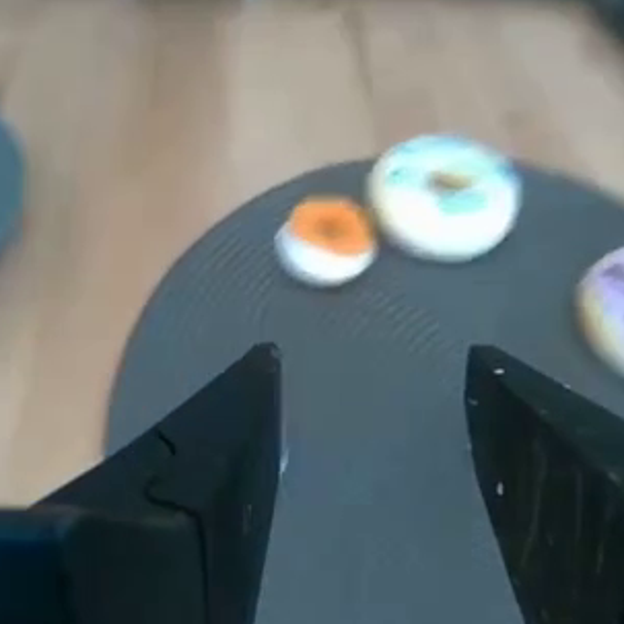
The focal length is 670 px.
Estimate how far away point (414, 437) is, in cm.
29.0
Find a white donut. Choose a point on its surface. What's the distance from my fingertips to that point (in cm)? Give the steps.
Where the fingertips would meet: pixel (374, 398), depth ≈ 10.9 cm
White donut: pixel (441, 186), depth ≈ 36.3 cm
Forward = object depth - fingertip depth = 36.3 - 10.9 = 25.4 cm
Right of the fingertips ≈ 6.1 cm
Down from the fingertips ≈ -7.2 cm
Total distance = sqrt(forward^2 + right^2 + down^2) = sqrt(25.4^2 + 6.1^2 + (-7.2)^2) = 27.1 cm
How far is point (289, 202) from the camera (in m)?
0.387
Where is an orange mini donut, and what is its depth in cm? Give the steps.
Position in the image: (328, 237)
Edges: (276, 240), (375, 240)
Span in the image = 375 - 276 = 99 px
Actual span ≈ 5.1 cm
Distance = focal length * actual span / span in the image = 670 * 5.1 / 99 = 34.5 cm
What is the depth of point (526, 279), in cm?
36.5
